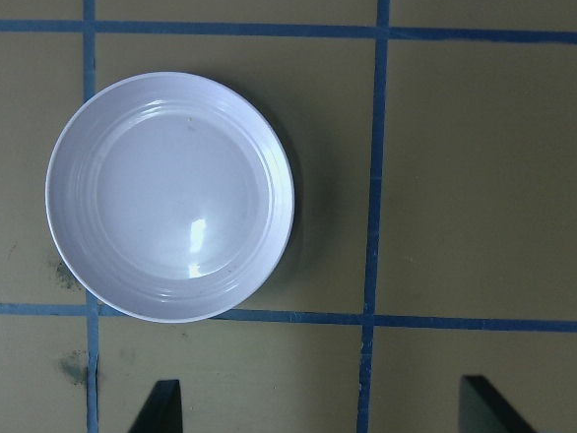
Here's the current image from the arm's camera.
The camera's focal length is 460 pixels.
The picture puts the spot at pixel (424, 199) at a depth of 38.4 centimetres.
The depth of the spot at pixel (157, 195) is 38.5 centimetres.
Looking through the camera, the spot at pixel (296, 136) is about 38.2 centimetres away.
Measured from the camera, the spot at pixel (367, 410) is 40.1 centimetres away.
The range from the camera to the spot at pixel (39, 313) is 39.9 centimetres.
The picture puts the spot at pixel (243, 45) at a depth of 37.7 centimetres.
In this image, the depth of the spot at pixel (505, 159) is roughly 38.0 centimetres.
